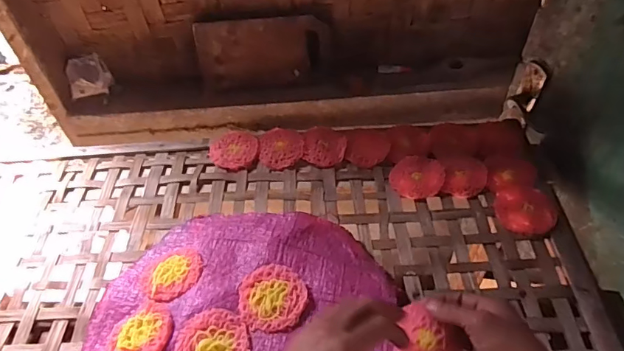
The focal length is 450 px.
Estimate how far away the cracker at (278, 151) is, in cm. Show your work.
Edge pixels: (259, 149), (303, 149)
Real size ≈ 7.2 cm
Size in the image = 303 − 259 = 44 px
Depth = focal length × real size / size in the image = 450 × 7.2 / 44 = 73.6 cm
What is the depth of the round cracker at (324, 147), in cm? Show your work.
Edge pixels: (303, 147), (346, 147)
Real size ≈ 7.0 cm
Size in the image = 346 − 303 = 43 px
Depth = focal length × real size / size in the image = 450 × 7.0 / 43 = 73.3 cm
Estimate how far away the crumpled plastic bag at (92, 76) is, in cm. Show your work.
Edge pixels: (68, 82), (110, 72)
Real size ≈ 9.8 cm
Size in the image = √((110 − 68)² + (82 − 72)²) = 43 px
Depth = focal length × real size / size in the image = 450 × 9.8 / 43 = 102.6 cm
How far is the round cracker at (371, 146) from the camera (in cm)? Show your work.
Edge pixels: (346, 149), (390, 149)
Real size ≈ 7.1 cm
Size in the image = 390 − 346 = 44 px
Depth = focal length × real size / size in the image = 450 × 7.1 / 44 = 72.6 cm
